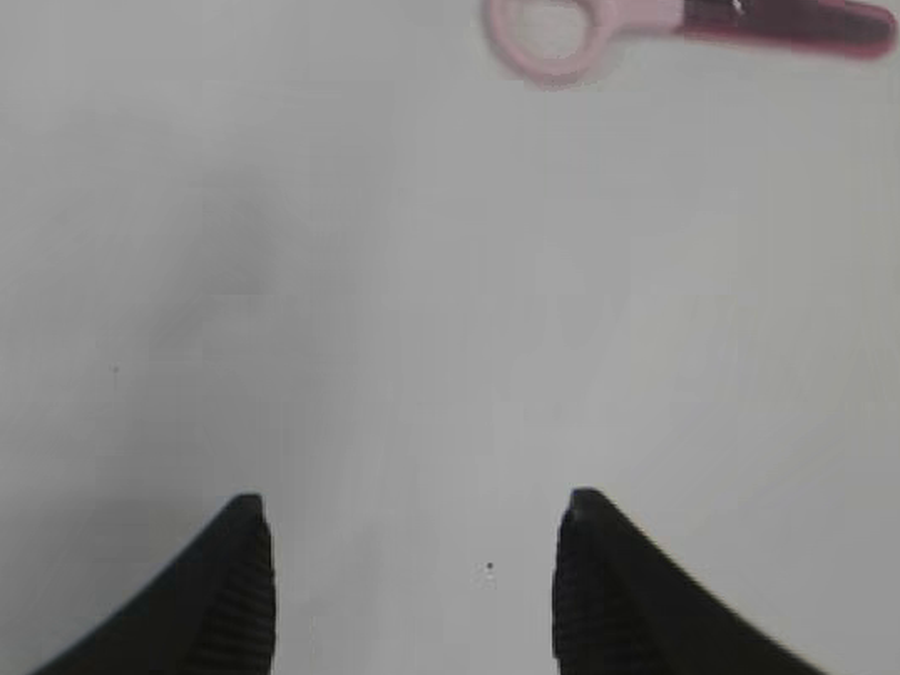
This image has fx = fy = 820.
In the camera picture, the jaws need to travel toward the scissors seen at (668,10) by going up.
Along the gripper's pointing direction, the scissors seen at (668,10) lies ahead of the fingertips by 138 millimeters.
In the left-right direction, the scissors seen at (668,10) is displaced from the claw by 72 millimeters right.
